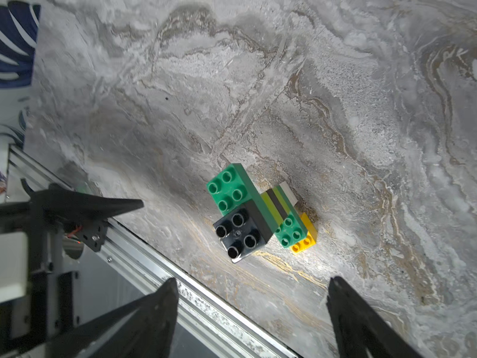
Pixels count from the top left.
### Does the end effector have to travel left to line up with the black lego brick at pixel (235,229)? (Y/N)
Y

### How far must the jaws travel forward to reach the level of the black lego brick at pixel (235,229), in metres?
Something like 0.05 metres.

